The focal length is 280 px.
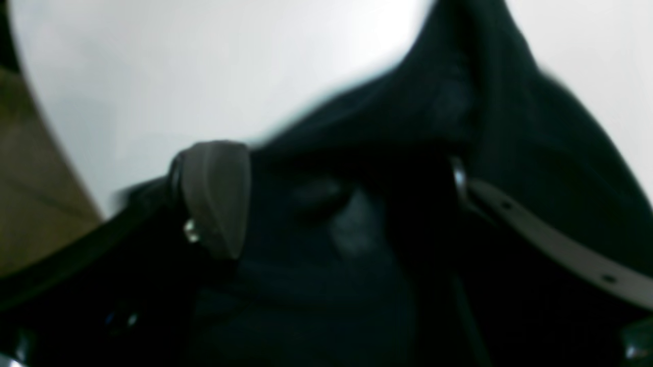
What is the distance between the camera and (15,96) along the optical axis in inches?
34.21

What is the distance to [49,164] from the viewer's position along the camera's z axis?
0.885 m

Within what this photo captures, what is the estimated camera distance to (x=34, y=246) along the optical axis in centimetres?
89.9

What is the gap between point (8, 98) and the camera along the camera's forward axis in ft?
2.854

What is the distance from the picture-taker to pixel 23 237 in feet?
2.943

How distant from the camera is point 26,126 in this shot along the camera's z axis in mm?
877

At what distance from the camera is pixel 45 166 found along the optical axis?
2.904 feet

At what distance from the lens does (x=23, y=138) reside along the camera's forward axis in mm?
879

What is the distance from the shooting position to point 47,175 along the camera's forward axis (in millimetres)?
887
